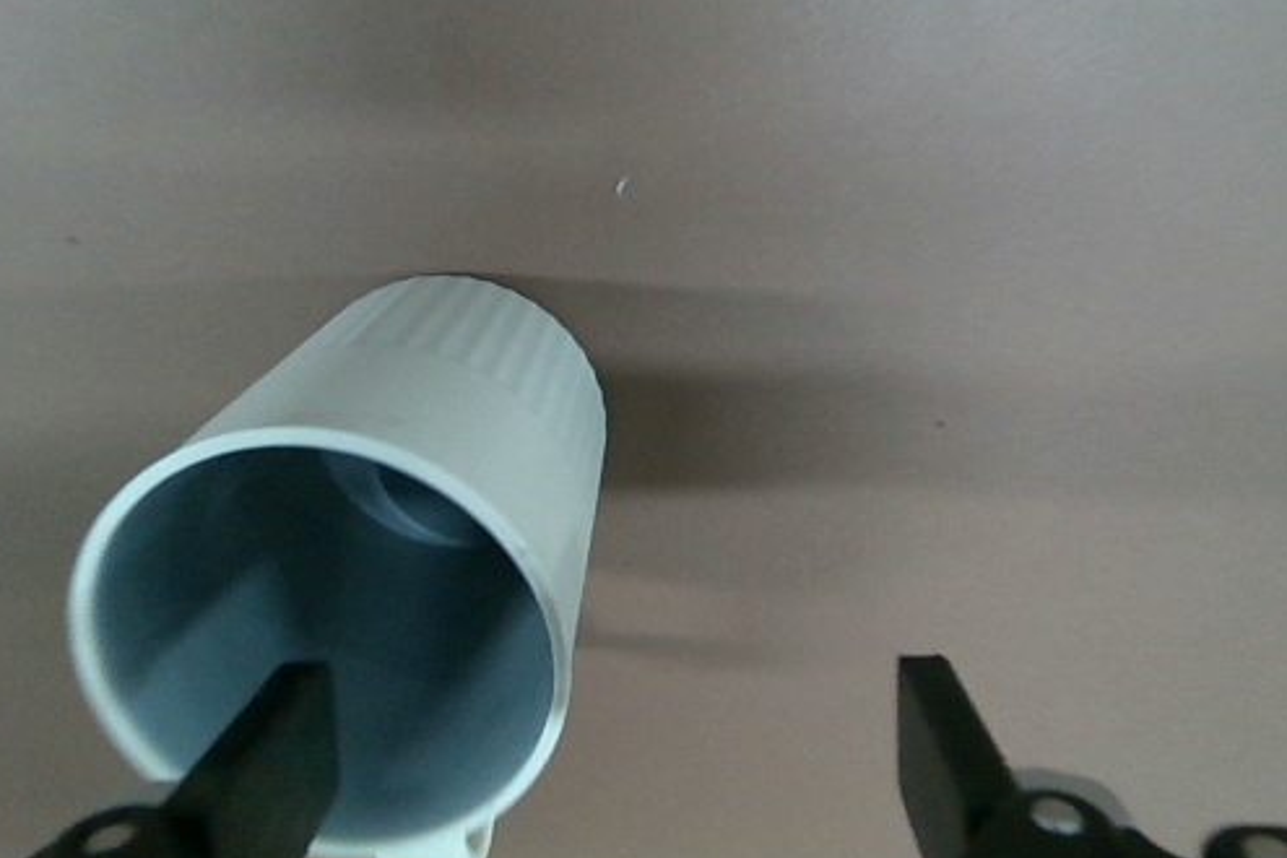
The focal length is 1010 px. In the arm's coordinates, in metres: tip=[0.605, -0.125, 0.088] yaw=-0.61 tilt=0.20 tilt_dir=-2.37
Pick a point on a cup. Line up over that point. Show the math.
Cup: pixel (474, 388)
Going straight down, the gripper lands at: (651, 437)
Offset right in the picture ≈ -0.028 m
Offset up in the picture ≈ 0.037 m
Picture right, in the arm's axes = (cos(yaw), sin(yaw)) = (cos(-0.61), sin(-0.61)) = (0.820, -0.573)
Picture up, in the arm's axes = (-sin(yaw), cos(yaw)) = (0.573, 0.820)
Move = offset right · picture right + offset up · picture up = -0.028 · (0.820, -0.573) + 0.037 · (0.573, 0.820) = (-0.002, 0.046) m
New position = tip + move = (0.605, -0.125) + (-0.002, 0.046) = (0.603, -0.079) m
Distance to move = √((-0.002)² + 0.046²) = 0.046 m
Lined up before moving (within 0.02 m)? 0.046 ≥ 0.02, so no
